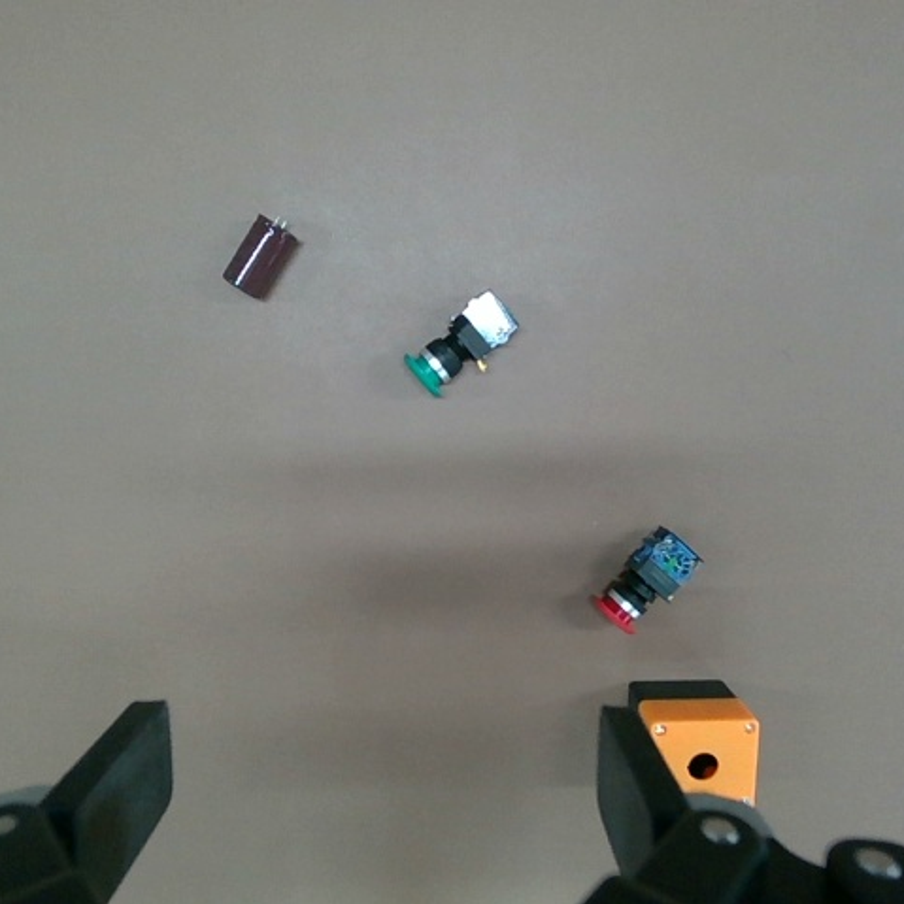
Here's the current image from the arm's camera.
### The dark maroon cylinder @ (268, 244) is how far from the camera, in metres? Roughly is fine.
0.50 metres

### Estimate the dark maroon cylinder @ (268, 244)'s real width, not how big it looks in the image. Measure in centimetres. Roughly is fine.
3 centimetres

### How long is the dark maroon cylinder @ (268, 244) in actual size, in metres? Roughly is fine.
0.05 metres

